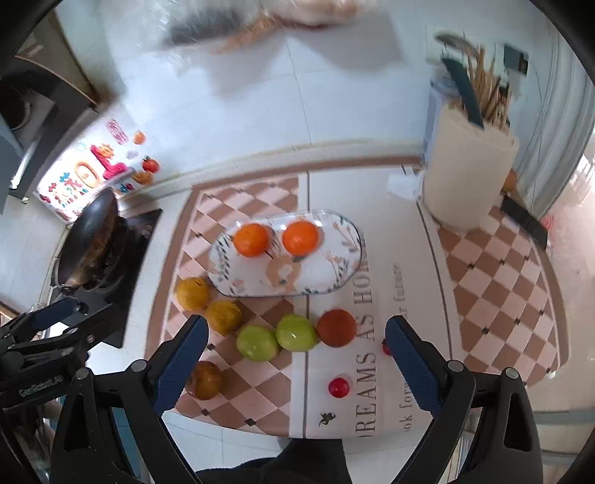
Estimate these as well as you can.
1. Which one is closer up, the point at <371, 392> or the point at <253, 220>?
The point at <371, 392>
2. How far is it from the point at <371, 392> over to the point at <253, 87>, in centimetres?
Around 57.7 cm
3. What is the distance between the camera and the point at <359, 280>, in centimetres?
Around 36.8 cm
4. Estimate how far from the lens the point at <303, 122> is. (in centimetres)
Around 45.0 cm
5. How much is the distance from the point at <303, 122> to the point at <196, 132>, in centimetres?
Around 25.6 cm
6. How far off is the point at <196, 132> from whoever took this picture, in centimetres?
Around 45.8 cm
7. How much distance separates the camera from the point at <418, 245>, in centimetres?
Around 37.5 cm
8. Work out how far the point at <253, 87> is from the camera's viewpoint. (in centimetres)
Around 36.9 cm
